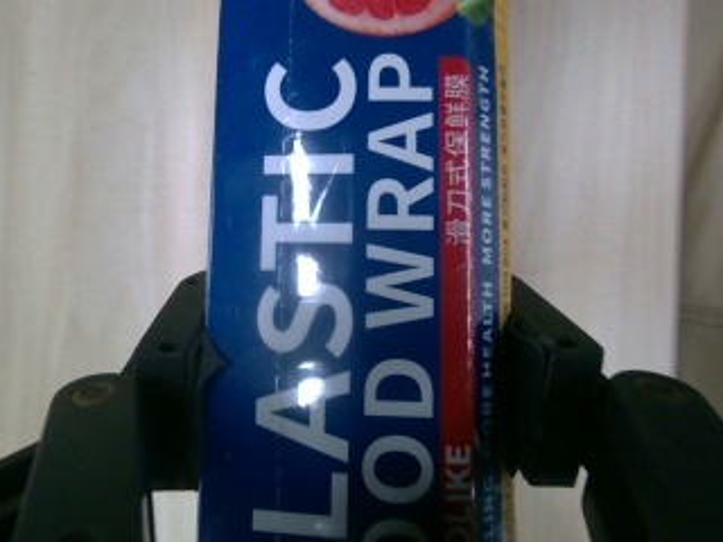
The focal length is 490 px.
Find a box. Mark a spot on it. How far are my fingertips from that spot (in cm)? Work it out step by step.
Where the fingertips would meet: pixel (340, 303), depth ≈ 11.4 cm
Box: pixel (360, 287), depth ≈ 7.9 cm
Forward = object depth − fingertip depth = 7.9 − 11.4 = -3.5 cm
Right of the fingertips ≈ 0.0 cm
Down from the fingertips ≈ -0.5 cm
Distance = √(forward² + right² + down²) = √((-3.5)² + 0.0² + (-0.5)²) = 3.5 cm
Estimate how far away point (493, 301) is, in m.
0.08
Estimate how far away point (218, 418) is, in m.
0.08
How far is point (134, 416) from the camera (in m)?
0.07
